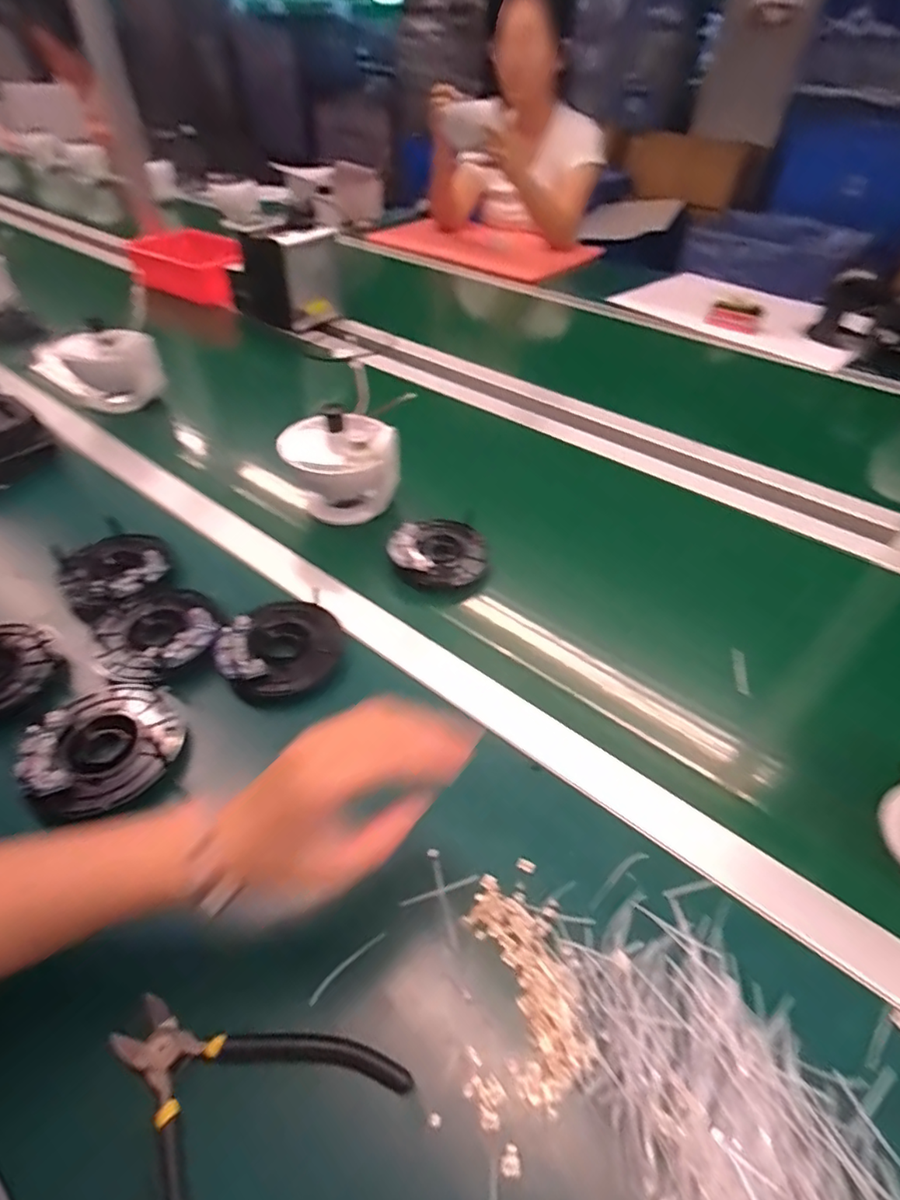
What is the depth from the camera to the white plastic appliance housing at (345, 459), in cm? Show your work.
Edge pixels: (276, 451), (400, 451)
Actual span across the line of sight ~ 13.6 cm
Span in pixels = 400 - 276 = 124 px
Focal length ~ 570 px
Distance = focal length * actual span / span in pixels = 570 * 13.6 / 124 = 62.5 cm
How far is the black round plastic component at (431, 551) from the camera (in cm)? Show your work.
Edge pixels: (387, 554), (488, 554)
Actual span across the line of sight ~ 10.5 cm
Span in pixels = 488 - 387 = 101 px
Distance = focal length * actual span / span in pixels = 570 * 10.5 / 101 = 59.3 cm
